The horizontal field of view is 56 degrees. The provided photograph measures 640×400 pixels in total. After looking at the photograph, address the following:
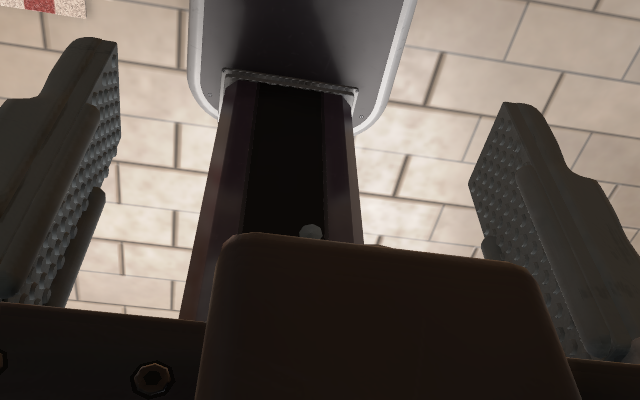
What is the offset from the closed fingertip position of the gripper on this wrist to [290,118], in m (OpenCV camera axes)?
(-0.050, -0.124, 0.918)

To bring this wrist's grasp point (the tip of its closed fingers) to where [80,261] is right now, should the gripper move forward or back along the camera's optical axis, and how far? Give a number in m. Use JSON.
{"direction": "back", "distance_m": 0.035}

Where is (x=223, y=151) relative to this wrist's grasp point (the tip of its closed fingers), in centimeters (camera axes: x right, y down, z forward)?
(-15.2, -5.7, 81.8)

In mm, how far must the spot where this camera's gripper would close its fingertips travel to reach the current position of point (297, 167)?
816

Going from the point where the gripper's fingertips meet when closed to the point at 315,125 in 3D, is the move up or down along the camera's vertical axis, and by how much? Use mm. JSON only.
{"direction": "up", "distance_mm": 111}

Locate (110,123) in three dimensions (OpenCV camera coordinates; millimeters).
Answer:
(-49, -18, 142)

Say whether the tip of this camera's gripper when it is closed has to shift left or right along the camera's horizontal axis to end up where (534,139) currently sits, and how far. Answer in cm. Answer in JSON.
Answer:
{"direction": "right", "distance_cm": 5.3}

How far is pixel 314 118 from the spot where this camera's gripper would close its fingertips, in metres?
0.941

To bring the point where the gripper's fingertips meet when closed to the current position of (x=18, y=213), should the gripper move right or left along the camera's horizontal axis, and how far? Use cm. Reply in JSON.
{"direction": "left", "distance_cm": 4.5}

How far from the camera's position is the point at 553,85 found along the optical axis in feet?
4.806

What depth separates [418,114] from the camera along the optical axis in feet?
4.968

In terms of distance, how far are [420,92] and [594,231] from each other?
1.394m

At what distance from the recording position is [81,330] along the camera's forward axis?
0.230 feet

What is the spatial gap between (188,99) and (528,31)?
0.812 metres

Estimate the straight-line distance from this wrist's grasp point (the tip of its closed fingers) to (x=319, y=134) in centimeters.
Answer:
90.1

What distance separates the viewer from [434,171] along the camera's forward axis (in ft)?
5.360

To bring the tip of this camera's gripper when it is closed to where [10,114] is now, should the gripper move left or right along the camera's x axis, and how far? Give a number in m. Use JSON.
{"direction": "left", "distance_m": 0.055}

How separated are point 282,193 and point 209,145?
703mm

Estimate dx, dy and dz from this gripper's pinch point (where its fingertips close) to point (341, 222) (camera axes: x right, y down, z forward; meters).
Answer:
(0.035, 0.054, 0.735)

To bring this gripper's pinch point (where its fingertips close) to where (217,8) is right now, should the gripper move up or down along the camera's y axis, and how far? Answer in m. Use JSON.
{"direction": "up", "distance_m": 0.318}
